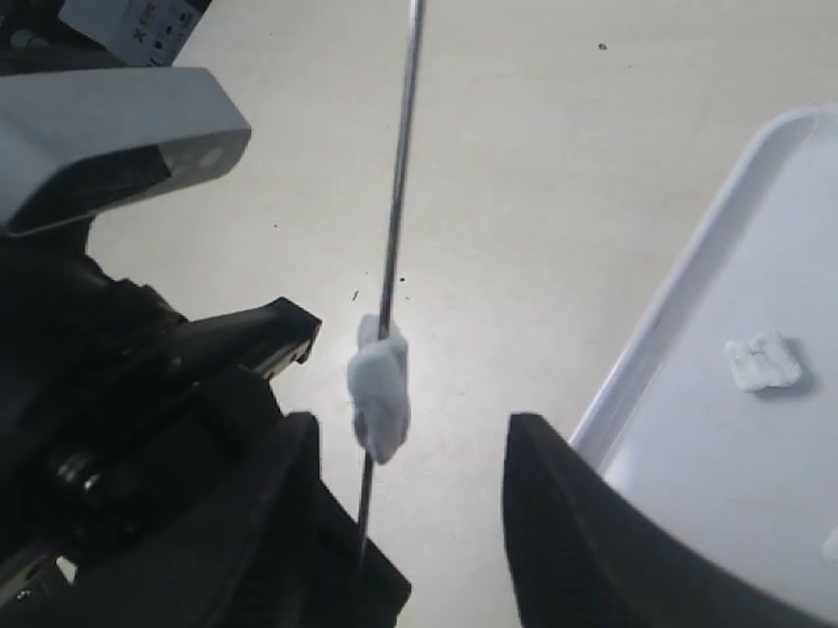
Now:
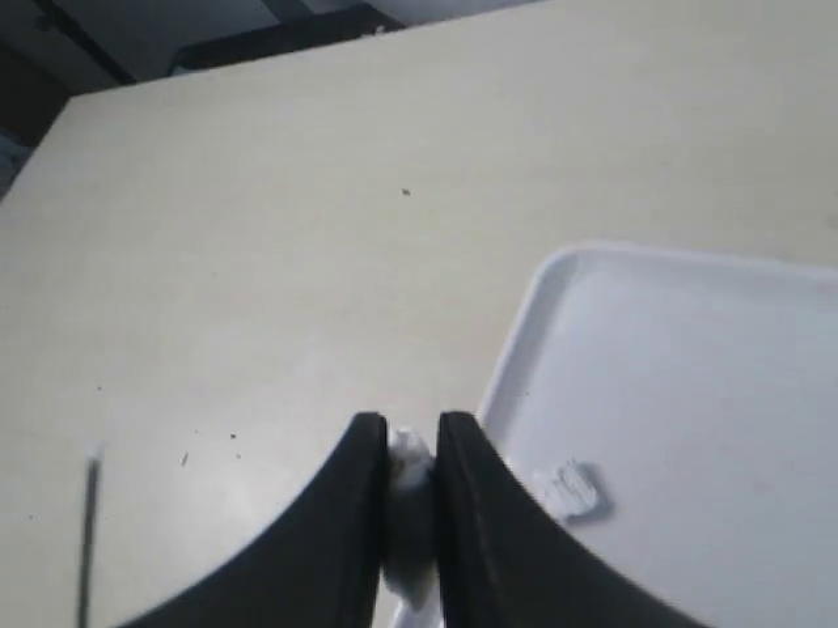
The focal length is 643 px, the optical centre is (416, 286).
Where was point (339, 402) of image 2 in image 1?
[512, 257]
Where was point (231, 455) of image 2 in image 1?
[399, 296]
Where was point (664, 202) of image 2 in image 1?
out of view
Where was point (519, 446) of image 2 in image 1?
[709, 318]
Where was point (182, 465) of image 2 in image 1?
[352, 300]
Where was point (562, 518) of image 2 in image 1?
[756, 386]
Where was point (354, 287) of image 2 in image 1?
[535, 145]
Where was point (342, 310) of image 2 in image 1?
[521, 168]
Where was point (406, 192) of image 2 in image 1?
[602, 47]
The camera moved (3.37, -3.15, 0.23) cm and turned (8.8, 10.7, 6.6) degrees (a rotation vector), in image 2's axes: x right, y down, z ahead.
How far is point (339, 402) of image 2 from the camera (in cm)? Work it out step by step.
Same point in image 1: (512, 257)
Lens distortion: small
Corrected for the turn = (512, 257) rotated by (-8.8, -10.7, -6.6) degrees = (393, 352)
Parallax in x = 393 − 339 = 54 px
Pixels from centre = 393 − 416 = -23 px
Depth = (focal length × move right − pixels from centre × move ahead) / parallax = (643 × 3.37 − (-23) × 0.23) / 54 = (2166.91 − (-5.29)) / 54 = 2172.2 / 54 = 40.2 cm
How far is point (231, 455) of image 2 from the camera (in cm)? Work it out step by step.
Same point in image 1: (399, 296)
Lens distortion: small
Corrected for the turn = (399, 296) rotated by (-8.8, -10.7, -6.6) degrees = (283, 406)
Parallax in x = 283 − 231 = 52 px
Pixels from centre = 283 − 416 = -133 px
Depth = (focal length × move right − pixels from centre × move ahead) / parallax = (643 × 3.37 − (-133) × 0.23) / 52 = (2166.91 − (-30.59)) / 52 = 2197.5 / 52 = 42.3 cm
